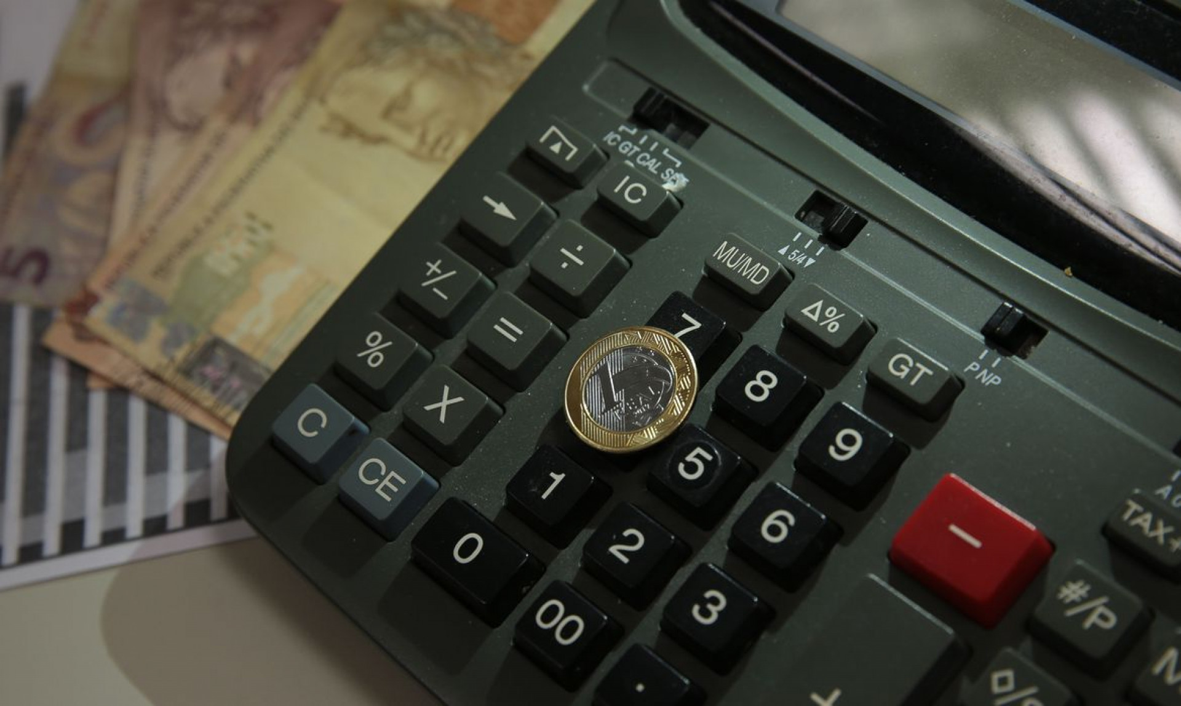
Q1. Let me check the distance from the percent key at (381, 360) to the bimetallic coin at (631, 390). (in centimetres) Leave out the unit.
A1. 5.1

Q2. How wide is the percent key at (381, 360), for grasping purposes? (in centimetres) Leave out the unit.
A2. 1.6

Q3. How far is the gray ce key at (385, 487) from me, looking through this camera? (in centimetres) Leave out the unit.
A3. 36.7

Q4. So how long's the black calculator key at (475, 561)? (in centimetres) Leave out the unit.
A4. 2.3

Q5. Would the red minus key at (970, 550) go between two walls 5 centimeters apart?
A5. Yes

Q6. Determine whether the gray ce key at (385, 487) is wider than 2.8 centimeters.
A6. No

Q7. Not the pixel distance, the real one: how far is the red minus key at (970, 550) from the gray ce key at (385, 487)? (in centimetres) Leave out the unit.
A7. 11.1

